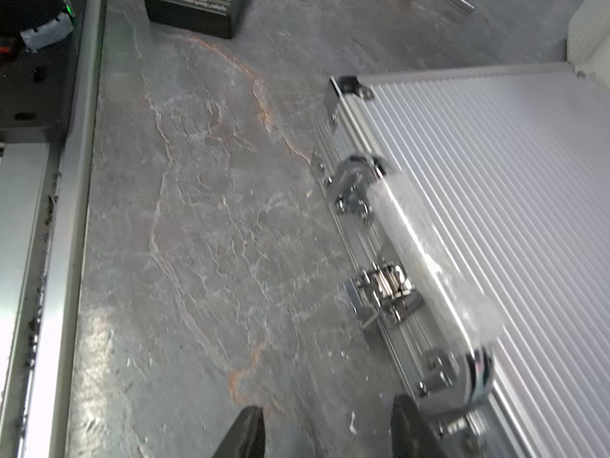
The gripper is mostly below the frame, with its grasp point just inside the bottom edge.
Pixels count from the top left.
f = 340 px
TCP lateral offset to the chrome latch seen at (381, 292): 24mm to the right
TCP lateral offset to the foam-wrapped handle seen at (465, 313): 46mm to the right
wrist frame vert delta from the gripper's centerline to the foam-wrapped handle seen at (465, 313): 19mm up
